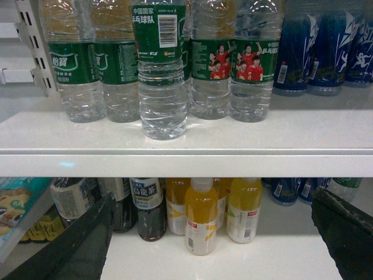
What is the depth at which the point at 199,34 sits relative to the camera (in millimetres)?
313

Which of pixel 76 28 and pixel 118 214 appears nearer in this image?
pixel 76 28

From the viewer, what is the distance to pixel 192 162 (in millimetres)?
289

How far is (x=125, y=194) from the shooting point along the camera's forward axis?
50.3cm

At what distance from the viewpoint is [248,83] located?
0.331 meters

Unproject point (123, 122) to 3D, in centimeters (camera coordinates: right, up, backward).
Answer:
(-10.5, 3.6, -36.4)

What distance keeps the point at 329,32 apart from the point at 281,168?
1.014 feet

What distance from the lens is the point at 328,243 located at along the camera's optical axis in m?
0.091

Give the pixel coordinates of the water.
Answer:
[163,70]

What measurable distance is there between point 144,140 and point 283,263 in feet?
1.279

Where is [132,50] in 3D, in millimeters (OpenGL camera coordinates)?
(-80, 131, -320)

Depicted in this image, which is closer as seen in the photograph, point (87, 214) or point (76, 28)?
point (87, 214)

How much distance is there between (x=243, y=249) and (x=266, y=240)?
0.060 metres

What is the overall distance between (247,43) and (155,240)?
1.423 ft

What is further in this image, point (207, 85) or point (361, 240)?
point (207, 85)

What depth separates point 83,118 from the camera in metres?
0.362

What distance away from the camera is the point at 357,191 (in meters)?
0.659

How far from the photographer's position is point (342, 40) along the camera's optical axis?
42.6 cm
